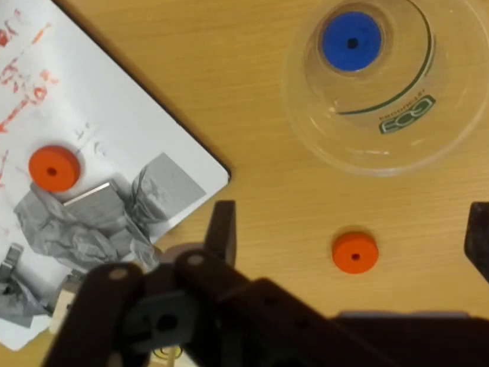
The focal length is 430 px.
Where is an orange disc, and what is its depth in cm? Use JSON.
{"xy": [53, 162], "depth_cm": 32.3}
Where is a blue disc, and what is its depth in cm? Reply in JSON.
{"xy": [352, 36], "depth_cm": 28.7}
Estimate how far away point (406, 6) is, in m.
0.282
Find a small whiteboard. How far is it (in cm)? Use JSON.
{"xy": [26, 91], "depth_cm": 31.1}
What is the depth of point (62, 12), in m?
0.287
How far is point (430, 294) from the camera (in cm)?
38.1
